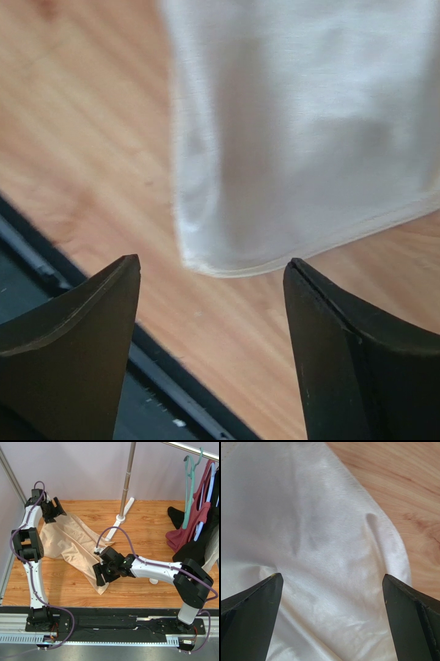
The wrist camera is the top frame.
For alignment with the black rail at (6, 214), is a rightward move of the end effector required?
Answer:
No.
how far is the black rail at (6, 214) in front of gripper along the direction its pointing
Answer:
Around 3.3 inches forward.
